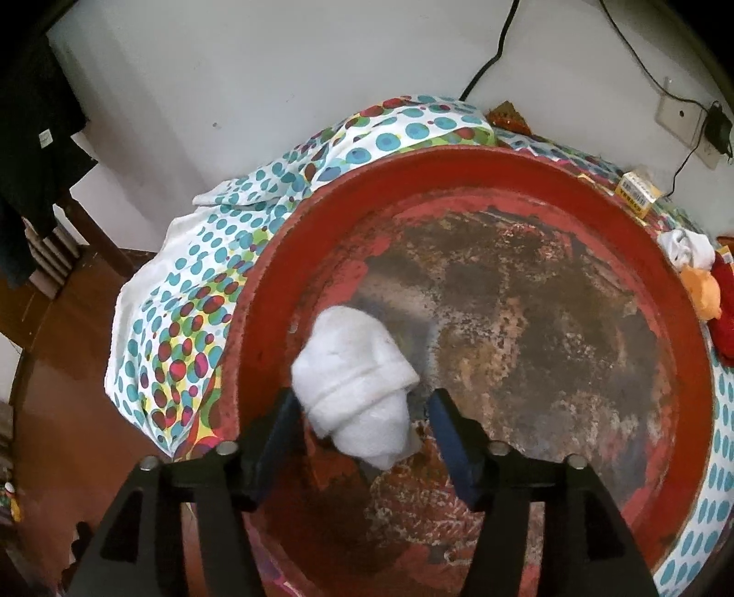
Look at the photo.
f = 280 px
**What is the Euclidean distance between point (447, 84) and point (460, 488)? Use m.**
They're about 0.415 metres apart.

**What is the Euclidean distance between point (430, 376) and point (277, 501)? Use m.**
They're about 0.094 metres apart.

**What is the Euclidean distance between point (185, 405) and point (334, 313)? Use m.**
They're about 0.237 metres apart.

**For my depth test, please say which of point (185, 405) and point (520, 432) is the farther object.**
Point (185, 405) is further away.

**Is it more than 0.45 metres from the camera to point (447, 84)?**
No.

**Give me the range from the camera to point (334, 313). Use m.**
Approximately 0.125 metres.

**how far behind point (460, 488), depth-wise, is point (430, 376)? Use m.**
Estimated 0.067 metres.

